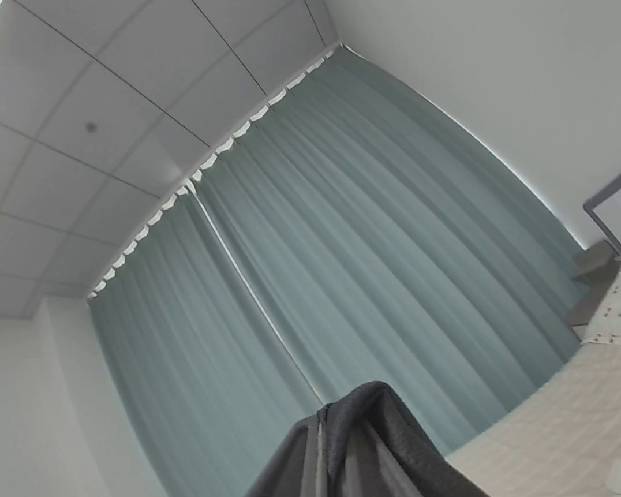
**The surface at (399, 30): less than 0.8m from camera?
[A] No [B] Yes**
[A] No

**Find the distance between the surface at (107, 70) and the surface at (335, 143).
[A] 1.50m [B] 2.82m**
[A] 1.50m

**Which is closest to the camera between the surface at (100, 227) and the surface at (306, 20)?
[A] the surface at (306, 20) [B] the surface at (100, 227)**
[A] the surface at (306, 20)

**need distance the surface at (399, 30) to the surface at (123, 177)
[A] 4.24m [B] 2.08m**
[B] 2.08m

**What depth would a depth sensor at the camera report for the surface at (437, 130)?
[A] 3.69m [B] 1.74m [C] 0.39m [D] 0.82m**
[B] 1.74m

